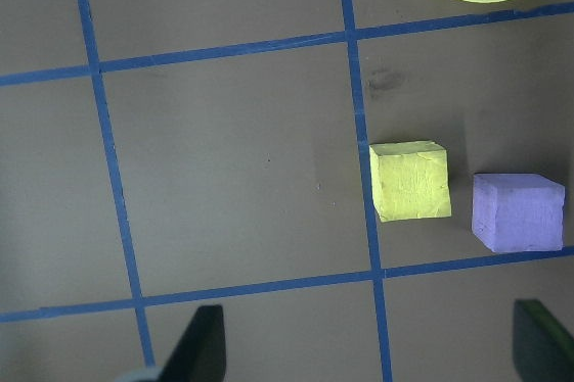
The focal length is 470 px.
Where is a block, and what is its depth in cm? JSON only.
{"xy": [517, 207], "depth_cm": 40.4}
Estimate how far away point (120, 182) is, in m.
0.461
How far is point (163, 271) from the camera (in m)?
0.476
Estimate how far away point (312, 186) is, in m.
0.462
